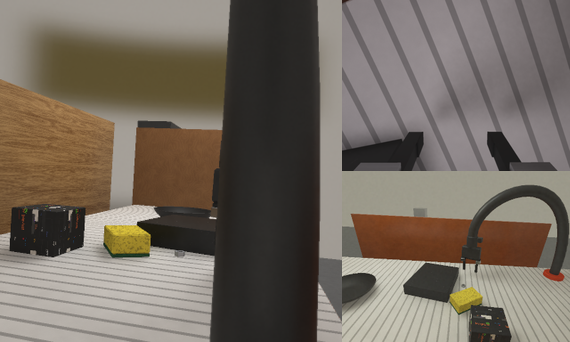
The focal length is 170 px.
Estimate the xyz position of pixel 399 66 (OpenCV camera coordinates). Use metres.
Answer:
(-0.052, -0.017, 0.158)

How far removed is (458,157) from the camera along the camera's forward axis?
0.173 metres

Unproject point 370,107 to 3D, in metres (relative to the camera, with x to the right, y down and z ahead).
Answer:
(-0.081, 0.021, 0.163)

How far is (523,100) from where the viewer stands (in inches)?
6.55

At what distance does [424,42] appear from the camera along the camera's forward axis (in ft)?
0.509

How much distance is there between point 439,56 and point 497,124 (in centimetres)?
8.7

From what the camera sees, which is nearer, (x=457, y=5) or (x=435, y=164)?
(x=457, y=5)

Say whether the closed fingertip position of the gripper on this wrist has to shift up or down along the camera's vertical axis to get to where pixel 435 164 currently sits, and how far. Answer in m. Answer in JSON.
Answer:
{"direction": "down", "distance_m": 0.039}

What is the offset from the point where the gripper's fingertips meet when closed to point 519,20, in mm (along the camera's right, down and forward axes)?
(58, -100, 20)

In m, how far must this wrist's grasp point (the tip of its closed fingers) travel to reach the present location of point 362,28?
0.125

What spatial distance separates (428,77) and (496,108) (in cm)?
7.2

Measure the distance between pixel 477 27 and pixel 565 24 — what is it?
80mm

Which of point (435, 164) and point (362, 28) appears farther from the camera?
point (435, 164)

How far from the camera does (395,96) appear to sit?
16.2 cm

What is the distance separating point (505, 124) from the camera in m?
0.170

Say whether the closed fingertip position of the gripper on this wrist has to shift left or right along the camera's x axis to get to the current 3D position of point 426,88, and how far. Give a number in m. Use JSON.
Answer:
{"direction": "left", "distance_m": 0.027}

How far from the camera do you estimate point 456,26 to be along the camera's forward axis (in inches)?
6.06

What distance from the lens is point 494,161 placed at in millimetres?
175

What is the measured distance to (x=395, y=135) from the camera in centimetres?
16.8

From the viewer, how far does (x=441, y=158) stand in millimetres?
173

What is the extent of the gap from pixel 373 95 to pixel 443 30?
3.49 inches

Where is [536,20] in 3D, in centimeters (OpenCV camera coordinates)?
(7.3, -5.9, 15.5)

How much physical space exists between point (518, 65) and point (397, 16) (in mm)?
118

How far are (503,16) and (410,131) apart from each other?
13.9 centimetres
